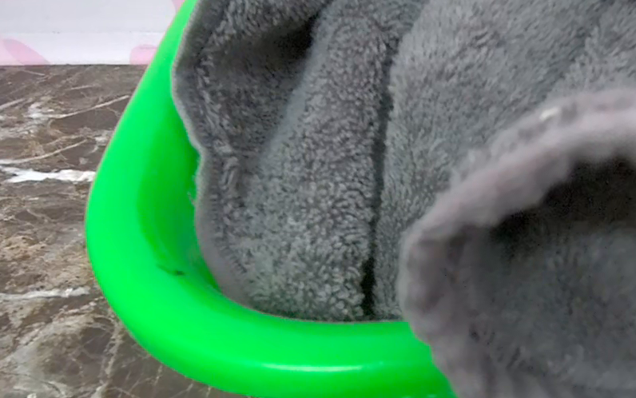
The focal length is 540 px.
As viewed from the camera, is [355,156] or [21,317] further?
[21,317]

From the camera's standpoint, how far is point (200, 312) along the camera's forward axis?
0.118 metres

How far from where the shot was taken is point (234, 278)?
159 millimetres

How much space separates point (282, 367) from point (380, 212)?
5.9cm

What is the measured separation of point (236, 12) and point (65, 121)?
23.3cm

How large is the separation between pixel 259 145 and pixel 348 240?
48 millimetres

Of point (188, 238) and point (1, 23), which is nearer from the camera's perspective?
point (188, 238)

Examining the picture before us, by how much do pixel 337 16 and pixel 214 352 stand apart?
112 millimetres

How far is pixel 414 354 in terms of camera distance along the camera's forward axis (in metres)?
0.101

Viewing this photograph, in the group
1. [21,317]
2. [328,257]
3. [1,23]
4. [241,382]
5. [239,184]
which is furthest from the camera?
[1,23]

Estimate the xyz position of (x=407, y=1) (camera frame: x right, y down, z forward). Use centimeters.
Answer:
(2.9, -5.7, 17.5)

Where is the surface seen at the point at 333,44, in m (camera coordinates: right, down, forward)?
(0.007, -0.043, 0.175)

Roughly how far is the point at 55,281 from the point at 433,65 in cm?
20.5

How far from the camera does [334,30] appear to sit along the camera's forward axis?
178mm

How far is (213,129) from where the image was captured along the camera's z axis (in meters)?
0.177

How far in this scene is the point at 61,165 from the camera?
345mm

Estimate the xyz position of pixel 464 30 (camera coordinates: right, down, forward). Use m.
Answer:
(0.041, -0.043, 0.151)

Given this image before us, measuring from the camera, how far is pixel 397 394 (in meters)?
0.103

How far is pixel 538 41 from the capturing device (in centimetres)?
14.2

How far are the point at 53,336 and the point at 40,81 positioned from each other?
222 millimetres

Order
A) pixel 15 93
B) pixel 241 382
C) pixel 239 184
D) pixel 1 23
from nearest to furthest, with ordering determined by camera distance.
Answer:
pixel 241 382 < pixel 239 184 < pixel 15 93 < pixel 1 23

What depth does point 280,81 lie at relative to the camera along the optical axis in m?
0.189

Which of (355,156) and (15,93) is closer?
(355,156)
